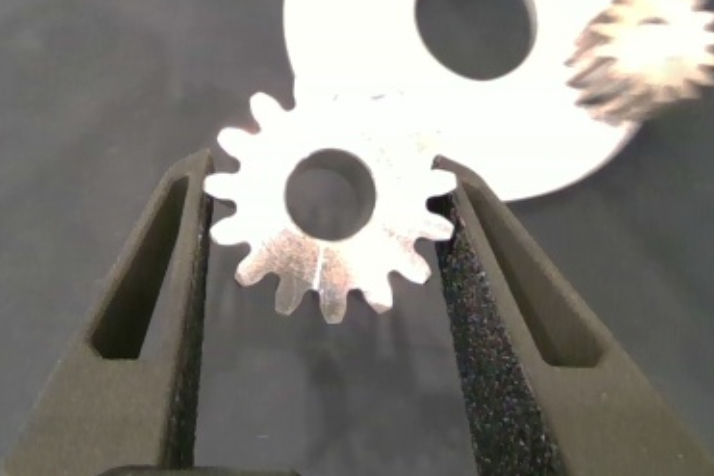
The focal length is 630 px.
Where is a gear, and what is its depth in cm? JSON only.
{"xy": [351, 128], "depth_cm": 10.4}
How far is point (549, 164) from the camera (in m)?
0.22
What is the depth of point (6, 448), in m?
0.21
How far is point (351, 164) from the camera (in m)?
0.11
